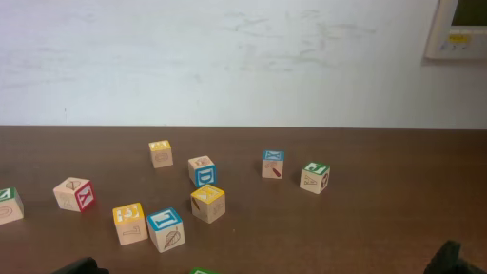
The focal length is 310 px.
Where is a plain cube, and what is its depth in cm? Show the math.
Position in the image: (75, 196)
Opposite edges: (68, 178), (81, 210)
Apparent size = √((81 − 68)² + (210 − 178)²) = 35 px
Actual size ≈ 4.5 cm
Depth = focal length × actual size / apparent size = 310 × 4.5 / 35 = 39.9 cm
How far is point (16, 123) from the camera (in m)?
0.62
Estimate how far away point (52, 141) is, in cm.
56.1
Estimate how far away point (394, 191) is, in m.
0.44
